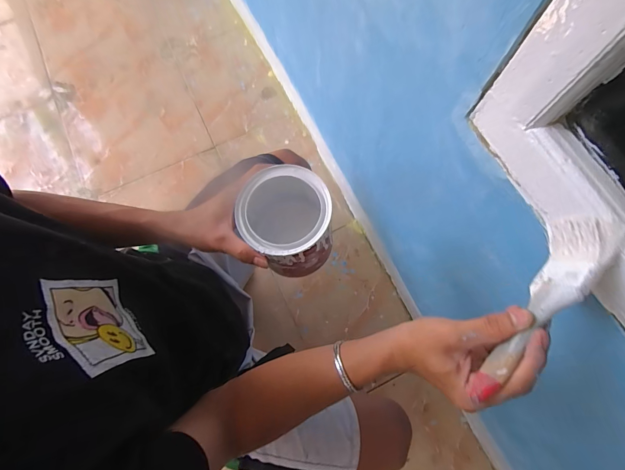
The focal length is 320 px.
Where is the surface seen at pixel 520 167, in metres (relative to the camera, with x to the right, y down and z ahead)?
(0.199, -0.064, 0.306)

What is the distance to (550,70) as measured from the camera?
241mm

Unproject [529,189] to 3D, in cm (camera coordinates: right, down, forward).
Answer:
(20.8, -4.3, 30.6)

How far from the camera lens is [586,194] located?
26.3 centimetres

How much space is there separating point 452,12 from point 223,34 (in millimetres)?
1089

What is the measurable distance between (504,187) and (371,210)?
44.1 cm

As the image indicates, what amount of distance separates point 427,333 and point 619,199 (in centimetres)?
18.8

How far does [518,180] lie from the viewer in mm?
316

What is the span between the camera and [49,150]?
1.037 meters

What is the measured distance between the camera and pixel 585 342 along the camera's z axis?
33.1cm

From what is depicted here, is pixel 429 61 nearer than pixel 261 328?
Yes

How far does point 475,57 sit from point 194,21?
1232 millimetres

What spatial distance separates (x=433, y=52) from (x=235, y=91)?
2.814 ft

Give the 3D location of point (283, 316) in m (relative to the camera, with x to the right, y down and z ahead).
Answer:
(-0.082, 0.229, 0.898)

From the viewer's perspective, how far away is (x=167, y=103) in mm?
1057

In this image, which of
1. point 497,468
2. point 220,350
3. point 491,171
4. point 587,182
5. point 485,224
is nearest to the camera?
point 587,182

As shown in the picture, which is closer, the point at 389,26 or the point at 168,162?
the point at 389,26

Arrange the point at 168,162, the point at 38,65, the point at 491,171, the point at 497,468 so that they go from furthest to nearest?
the point at 38,65
the point at 168,162
the point at 497,468
the point at 491,171

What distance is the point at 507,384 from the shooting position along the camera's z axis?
0.252 metres

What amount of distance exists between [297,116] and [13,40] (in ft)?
3.612

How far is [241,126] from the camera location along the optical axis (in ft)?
3.359

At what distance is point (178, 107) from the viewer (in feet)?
3.461

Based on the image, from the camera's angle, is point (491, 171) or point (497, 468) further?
point (497, 468)
